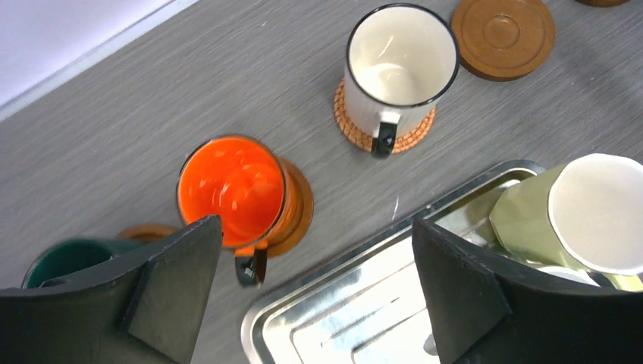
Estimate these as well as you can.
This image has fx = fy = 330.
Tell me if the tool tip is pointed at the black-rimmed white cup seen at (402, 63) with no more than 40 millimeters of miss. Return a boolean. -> False
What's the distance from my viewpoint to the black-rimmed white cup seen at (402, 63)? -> 312 millimeters
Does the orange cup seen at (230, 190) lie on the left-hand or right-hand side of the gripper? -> Left
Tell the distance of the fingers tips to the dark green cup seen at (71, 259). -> 235 millimeters
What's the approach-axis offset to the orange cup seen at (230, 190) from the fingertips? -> 127 millimeters
